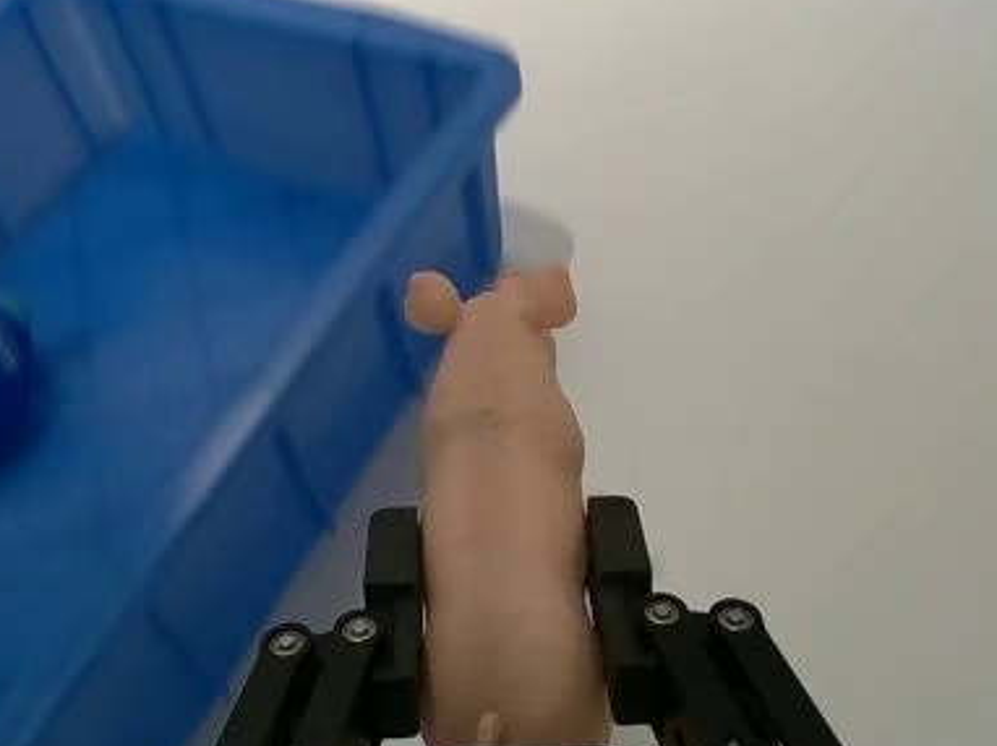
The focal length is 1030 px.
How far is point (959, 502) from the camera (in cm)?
25.8
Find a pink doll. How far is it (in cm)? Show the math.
Location: (491, 410)
Opposite edges: (422, 514), (583, 507)
Span in the image = √((583 − 422)² + (514 − 507)²) = 161 px
Real span ≈ 2.6 cm
Distance from the camera = focal length × real span ÷ span in the image = 1030 × 2.6 ÷ 161 = 16.6 cm
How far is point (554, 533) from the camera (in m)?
0.160
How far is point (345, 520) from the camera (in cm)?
27.0
